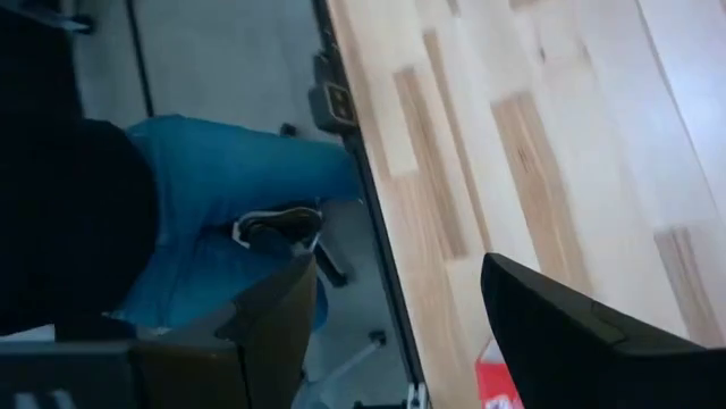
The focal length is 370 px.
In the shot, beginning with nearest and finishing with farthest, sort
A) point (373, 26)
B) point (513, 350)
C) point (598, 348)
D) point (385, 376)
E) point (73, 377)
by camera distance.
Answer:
1. point (73, 377)
2. point (598, 348)
3. point (513, 350)
4. point (373, 26)
5. point (385, 376)

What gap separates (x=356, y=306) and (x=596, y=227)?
43.46 inches

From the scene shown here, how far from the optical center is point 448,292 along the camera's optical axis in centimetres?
37.8

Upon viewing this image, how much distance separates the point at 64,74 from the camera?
2601 mm

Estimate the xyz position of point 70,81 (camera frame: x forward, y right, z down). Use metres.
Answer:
(2.626, -2.143, -0.907)

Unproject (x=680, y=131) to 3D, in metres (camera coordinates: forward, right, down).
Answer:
(0.288, 0.249, -0.060)

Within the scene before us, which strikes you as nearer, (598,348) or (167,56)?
(598,348)

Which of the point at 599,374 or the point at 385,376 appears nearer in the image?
the point at 599,374

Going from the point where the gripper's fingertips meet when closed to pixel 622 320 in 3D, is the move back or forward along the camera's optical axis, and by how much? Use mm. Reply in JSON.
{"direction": "back", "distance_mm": 44}

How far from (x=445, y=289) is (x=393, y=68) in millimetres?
245

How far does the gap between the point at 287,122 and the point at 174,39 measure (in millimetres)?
955

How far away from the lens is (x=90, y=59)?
2.45m

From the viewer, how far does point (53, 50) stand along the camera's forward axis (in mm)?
2574

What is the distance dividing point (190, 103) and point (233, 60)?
365mm

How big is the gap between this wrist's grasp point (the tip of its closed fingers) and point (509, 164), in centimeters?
27.8

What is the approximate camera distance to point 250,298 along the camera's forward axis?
0.07m

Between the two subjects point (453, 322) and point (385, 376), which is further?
point (385, 376)

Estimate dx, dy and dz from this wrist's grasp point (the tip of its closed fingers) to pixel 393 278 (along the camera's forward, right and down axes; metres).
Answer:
(0.298, 0.019, 0.061)

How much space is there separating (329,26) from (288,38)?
1.28 metres

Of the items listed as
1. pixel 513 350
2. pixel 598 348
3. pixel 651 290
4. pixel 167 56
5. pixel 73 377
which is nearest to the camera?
pixel 73 377

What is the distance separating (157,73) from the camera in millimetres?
2063

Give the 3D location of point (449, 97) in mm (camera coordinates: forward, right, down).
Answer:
(377, 85, -113)

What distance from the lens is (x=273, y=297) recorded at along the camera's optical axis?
0.07 metres

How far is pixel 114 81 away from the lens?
7.529 feet

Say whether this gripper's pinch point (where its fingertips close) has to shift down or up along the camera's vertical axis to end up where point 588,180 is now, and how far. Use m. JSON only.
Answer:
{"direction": "up", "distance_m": 0.042}

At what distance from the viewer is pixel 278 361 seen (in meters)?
0.07
